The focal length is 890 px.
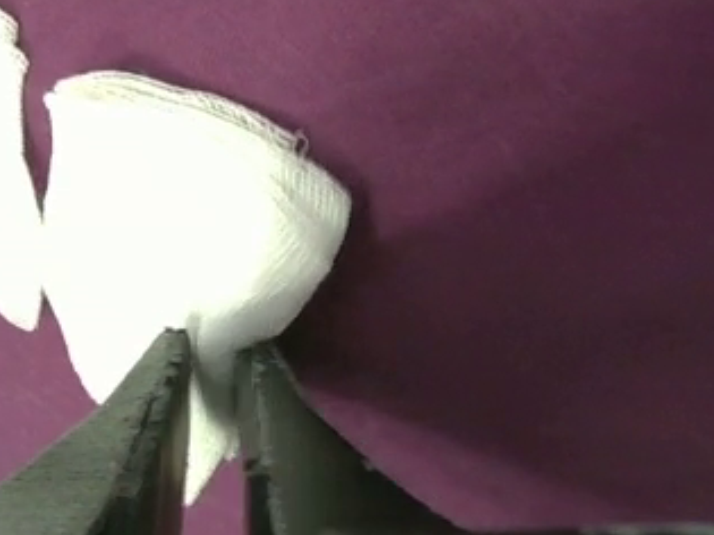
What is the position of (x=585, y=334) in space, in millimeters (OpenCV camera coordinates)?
(28, 8, 115)

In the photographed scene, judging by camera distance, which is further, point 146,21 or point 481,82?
point 146,21

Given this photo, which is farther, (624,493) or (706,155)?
(624,493)

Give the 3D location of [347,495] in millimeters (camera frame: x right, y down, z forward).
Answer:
(-1, 21, 84)

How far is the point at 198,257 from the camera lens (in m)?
0.127

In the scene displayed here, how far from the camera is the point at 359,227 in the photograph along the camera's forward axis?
124mm

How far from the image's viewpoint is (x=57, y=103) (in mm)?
132

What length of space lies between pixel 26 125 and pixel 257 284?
57mm

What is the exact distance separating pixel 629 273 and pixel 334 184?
0.127ft

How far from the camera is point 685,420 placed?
11.4 cm

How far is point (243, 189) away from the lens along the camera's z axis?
0.118 metres

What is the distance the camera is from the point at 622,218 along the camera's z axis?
0.338 ft

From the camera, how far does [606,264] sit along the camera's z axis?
0.352ft

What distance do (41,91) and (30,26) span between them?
0.038 ft

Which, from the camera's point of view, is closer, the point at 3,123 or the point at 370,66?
the point at 370,66

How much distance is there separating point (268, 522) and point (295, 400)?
35mm

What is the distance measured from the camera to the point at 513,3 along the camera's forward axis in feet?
0.311

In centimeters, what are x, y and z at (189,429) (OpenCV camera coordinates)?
(-2.8, 2.7, 14.9)

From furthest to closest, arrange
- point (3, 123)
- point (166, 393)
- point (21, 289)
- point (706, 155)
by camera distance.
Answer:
point (21, 289) > point (3, 123) > point (166, 393) > point (706, 155)

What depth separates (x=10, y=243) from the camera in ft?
0.552

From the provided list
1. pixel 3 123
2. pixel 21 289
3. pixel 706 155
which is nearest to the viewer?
pixel 706 155

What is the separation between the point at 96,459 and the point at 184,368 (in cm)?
4.3

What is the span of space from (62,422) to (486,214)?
13.2 cm
